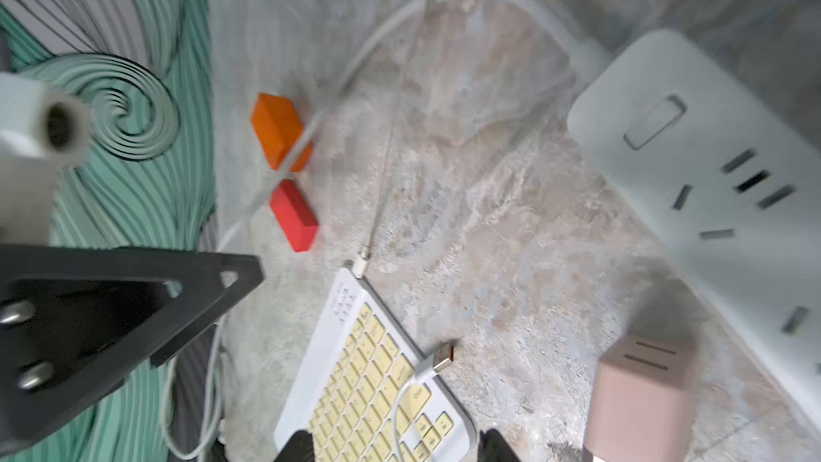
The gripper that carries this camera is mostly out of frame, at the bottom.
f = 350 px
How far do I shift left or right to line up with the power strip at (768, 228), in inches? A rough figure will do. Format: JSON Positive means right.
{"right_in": 4}
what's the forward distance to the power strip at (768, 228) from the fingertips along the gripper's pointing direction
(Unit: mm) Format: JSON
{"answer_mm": 25}
